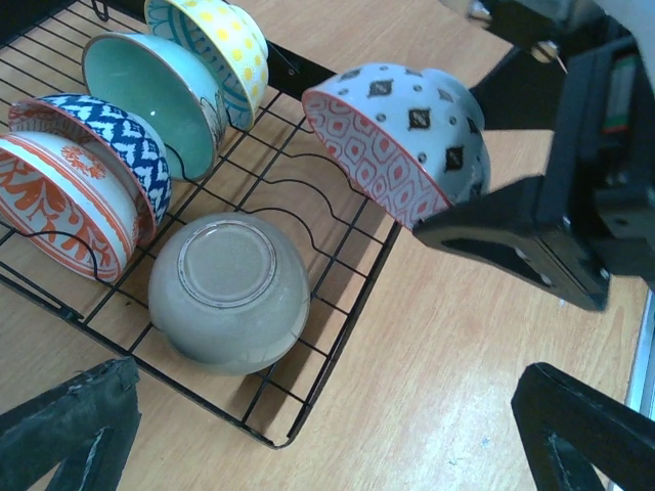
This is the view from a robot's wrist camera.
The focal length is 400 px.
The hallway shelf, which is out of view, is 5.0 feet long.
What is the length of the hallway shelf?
5.0 feet
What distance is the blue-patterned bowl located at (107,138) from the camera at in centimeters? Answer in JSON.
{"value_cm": 23.2}
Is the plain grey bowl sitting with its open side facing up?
No, it is upside down with its base facing up.
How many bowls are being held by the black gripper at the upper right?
The gripper is holding one bowl.
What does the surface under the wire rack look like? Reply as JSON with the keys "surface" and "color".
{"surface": "wood-grain", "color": "light brown"}
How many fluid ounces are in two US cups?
There are 16 US fluid ounces in two US cups.
